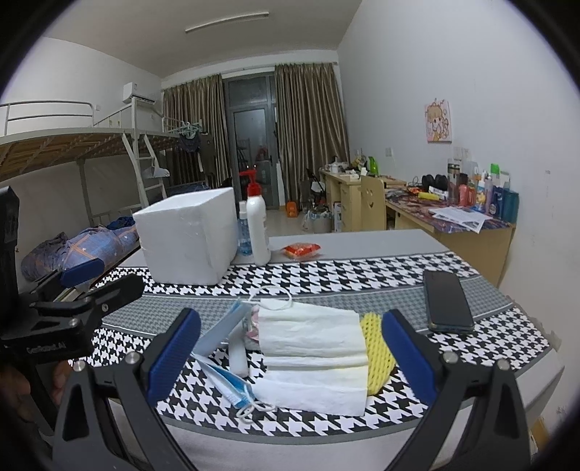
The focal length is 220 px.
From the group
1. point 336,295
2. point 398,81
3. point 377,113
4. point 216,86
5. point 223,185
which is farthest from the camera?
point 216,86

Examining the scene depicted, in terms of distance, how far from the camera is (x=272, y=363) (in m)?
0.220

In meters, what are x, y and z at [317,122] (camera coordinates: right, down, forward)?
(0.470, -2.137, 3.381)

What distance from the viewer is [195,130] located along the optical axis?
8.624 feet

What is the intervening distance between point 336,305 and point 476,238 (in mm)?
715

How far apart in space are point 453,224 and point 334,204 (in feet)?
6.754

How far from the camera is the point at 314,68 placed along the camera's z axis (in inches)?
116.97

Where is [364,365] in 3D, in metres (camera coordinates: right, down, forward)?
(0.076, 0.122, 0.197)

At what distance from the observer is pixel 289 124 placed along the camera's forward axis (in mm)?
3394

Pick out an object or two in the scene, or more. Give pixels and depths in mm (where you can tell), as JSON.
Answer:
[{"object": "dark phone", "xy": [448, 303], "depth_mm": 272}, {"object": "cluttered desk", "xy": [468, 224], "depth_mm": 618}, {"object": "yellow foam net", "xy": [379, 353]}]

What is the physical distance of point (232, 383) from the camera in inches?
7.22

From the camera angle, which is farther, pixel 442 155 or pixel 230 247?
pixel 442 155

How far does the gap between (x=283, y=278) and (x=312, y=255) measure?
0.099 meters

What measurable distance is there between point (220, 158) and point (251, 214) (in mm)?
3672

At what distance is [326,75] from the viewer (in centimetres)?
302.5

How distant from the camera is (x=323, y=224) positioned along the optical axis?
2641 millimetres

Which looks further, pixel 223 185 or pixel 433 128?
pixel 223 185

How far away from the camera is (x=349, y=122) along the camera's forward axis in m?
3.171
